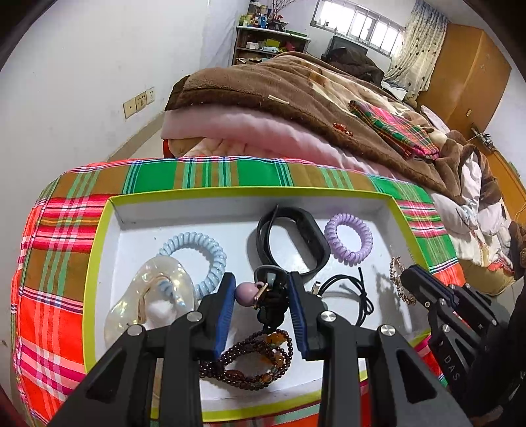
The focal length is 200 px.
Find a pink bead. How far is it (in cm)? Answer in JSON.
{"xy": [246, 293], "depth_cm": 11.2}
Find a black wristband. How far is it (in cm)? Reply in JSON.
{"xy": [296, 236], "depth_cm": 17.4}
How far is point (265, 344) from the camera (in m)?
0.114
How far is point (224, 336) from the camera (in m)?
0.077
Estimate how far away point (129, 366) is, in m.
0.045
